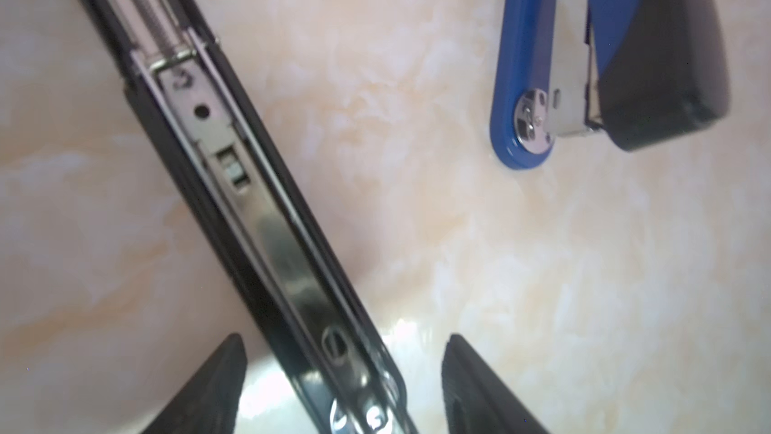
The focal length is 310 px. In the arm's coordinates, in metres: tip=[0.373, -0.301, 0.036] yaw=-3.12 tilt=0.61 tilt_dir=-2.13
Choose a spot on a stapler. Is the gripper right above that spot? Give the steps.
Stapler: at (248, 197)
Going straight down, the gripper lands at: (316, 321)
Offset right in the image ≈ -0.028 m
Offset up in the image ≈ 0.046 m
Image right, in the arm's axes = (cos(yaw), sin(yaw)) = (cos(-3.12), sin(-3.12)) = (-1.000, -0.022)
Image up, in the arm's axes = (-sin(yaw), cos(yaw)) = (0.022, -1.000)
Move = offset right × image right + offset up × image up = -0.028 × (-1.000, -0.022) + 0.046 × (0.022, -1.000) = (0.029, -0.045) m
Goal = tip + move = (0.373, -0.301) + (0.029, -0.045) = (0.402, -0.346) m
Distance to move = √(0.029² + (-0.045)²) = 0.054 m
Lined up (within 0.02 m)? 0.054 ≥ 0.02, so no
